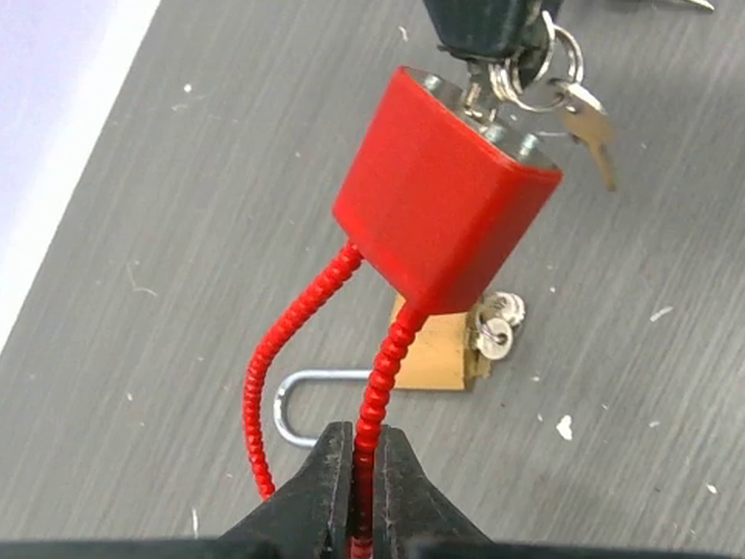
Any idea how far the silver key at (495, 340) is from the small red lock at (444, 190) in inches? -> 7.7 inches
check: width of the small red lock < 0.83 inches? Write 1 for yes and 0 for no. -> 0
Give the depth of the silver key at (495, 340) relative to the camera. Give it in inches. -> 11.5 inches
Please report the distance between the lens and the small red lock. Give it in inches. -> 4.1 inches
